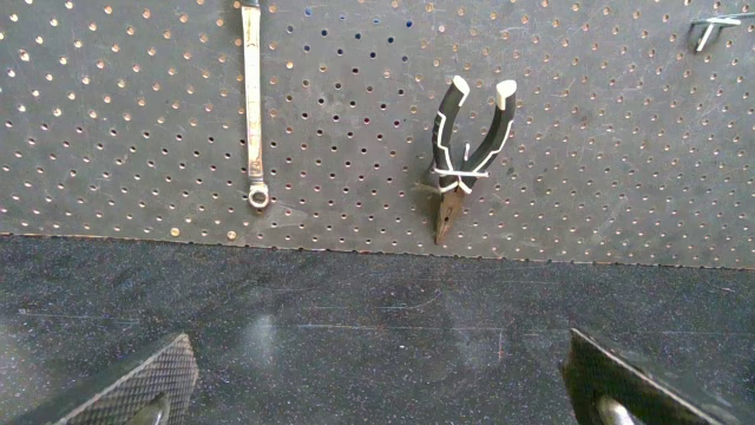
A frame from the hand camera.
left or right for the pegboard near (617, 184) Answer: Right.
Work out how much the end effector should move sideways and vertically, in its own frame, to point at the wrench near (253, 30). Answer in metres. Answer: 0.105 metres to the left and 0.070 metres up.
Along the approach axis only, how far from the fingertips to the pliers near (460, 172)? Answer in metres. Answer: About 0.234 metres.
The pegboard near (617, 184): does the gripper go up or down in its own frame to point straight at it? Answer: Down.
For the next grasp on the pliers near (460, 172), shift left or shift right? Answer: Right.
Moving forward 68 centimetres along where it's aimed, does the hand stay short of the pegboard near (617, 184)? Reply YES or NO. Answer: NO.
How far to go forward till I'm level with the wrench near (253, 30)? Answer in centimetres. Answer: About 24.7 centimetres.
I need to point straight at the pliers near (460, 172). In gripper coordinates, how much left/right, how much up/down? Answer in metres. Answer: 0.061 metres to the right and 0.038 metres down.
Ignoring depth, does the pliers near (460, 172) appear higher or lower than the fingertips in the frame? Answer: Higher.
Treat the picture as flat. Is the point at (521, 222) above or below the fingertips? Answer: Above.
